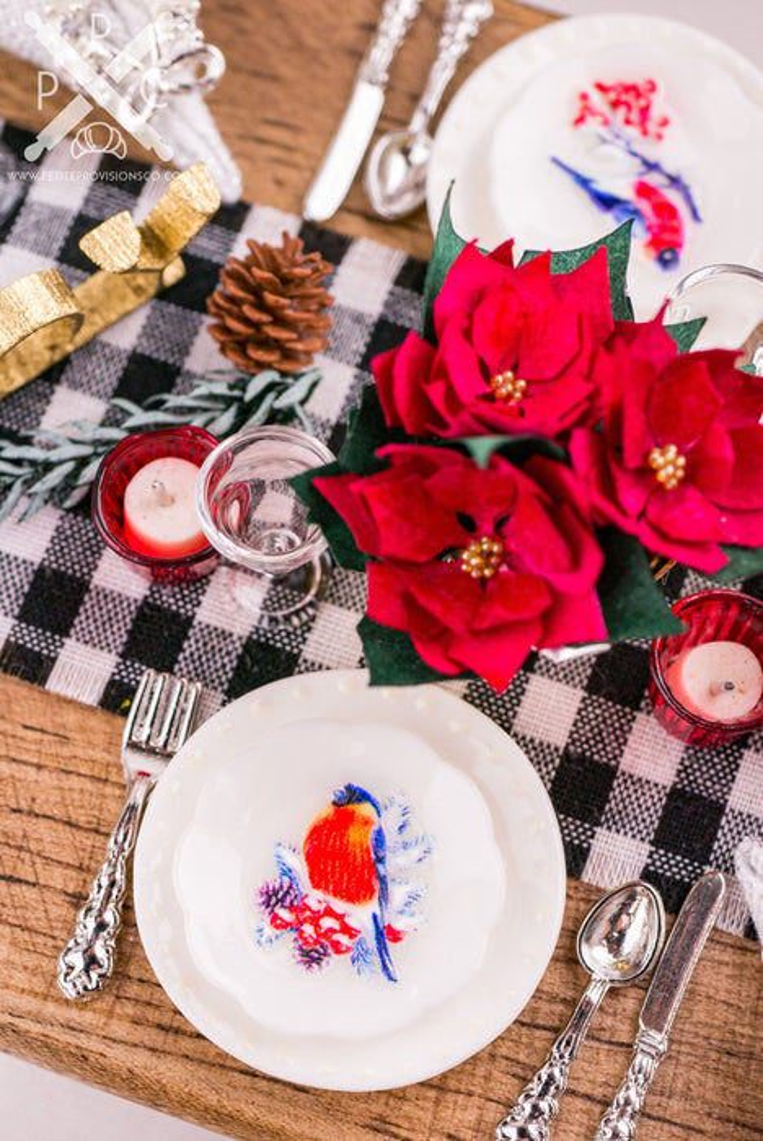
[request] Could you tell me whether the dollhouse miniature plate at 349,882 would fit into a gap 4 cm wide? Return JSON.
[reply] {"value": true}
[request] How long is the silver fork at 141,775, as best you can tell, in cm? No need to be exact. Return JSON.
[reply] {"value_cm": 2}
